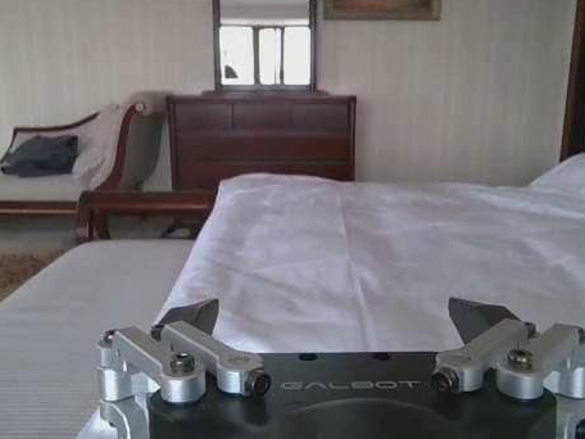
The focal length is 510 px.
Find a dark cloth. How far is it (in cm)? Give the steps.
Location: (39, 157)
Endpoints: (1, 158), (75, 155)
Size in the image = sqrt((75 - 1)**2 + (158 - 155)**2) = 74 px
Actual size ~ 44.8 cm
Depth = focal length * actual size / size in the image = 510 * 44.8 / 74 = 308.8 cm
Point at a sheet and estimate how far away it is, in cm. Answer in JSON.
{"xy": [314, 263], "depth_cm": 90.6}
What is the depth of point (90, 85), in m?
3.48
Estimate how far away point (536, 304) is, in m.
0.75
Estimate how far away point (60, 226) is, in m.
3.32
